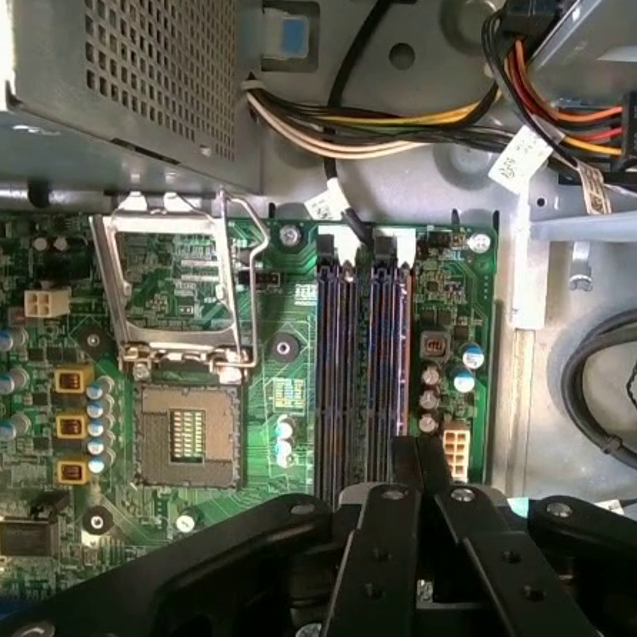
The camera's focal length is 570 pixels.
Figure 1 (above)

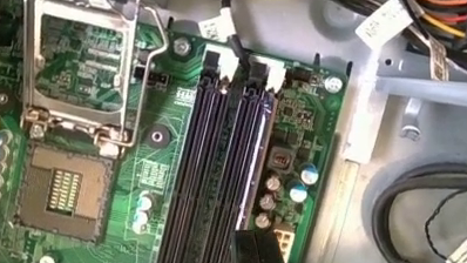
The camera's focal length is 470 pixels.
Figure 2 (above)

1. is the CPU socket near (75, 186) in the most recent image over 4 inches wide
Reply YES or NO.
NO
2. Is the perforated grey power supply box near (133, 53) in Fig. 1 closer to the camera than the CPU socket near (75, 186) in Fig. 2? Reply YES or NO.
YES
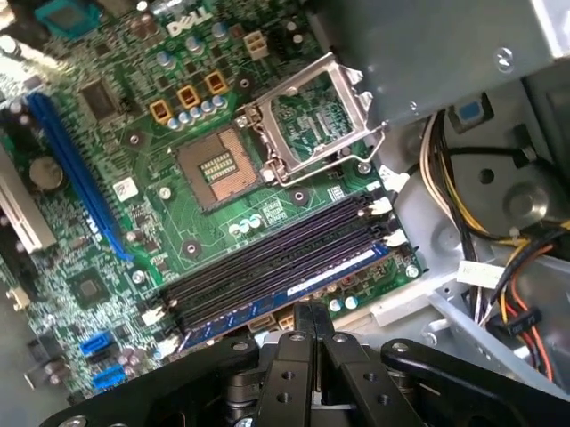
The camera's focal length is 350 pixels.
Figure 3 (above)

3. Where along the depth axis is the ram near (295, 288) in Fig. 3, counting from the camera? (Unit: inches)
8.0 inches
